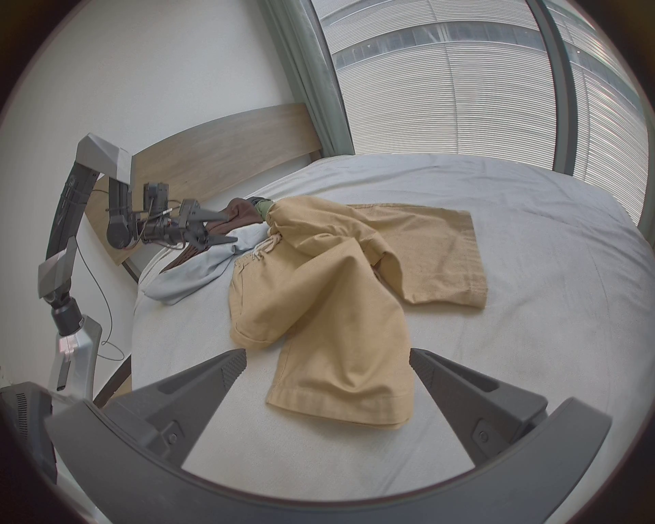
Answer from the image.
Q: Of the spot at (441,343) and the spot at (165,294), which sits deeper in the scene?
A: spot at (165,294)
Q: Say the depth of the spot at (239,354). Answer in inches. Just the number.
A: 3.1
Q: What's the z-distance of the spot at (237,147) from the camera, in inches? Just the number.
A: 33.0
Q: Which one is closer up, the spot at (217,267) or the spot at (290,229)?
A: spot at (290,229)
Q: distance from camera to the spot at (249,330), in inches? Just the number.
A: 6.9
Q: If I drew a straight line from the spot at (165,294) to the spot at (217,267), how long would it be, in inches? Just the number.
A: 5.8
